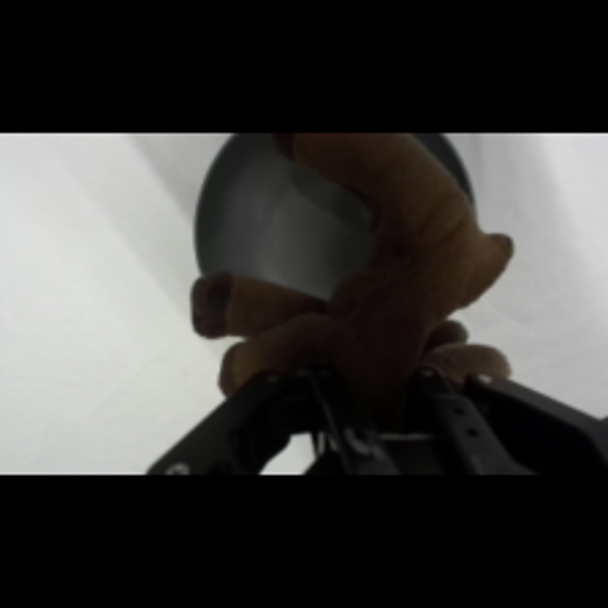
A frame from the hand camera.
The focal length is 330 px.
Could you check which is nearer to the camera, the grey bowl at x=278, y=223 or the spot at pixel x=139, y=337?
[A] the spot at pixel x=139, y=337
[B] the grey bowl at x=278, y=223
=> [B]
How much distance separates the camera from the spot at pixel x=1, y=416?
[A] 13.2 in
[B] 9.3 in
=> [A]
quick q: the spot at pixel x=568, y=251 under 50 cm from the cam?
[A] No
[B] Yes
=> [B]
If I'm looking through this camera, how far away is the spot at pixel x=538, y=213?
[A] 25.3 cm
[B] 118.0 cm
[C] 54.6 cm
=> [A]
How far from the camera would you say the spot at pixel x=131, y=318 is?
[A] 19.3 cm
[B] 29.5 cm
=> [B]
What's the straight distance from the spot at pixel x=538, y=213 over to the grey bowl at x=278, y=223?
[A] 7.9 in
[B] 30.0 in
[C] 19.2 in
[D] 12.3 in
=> [A]
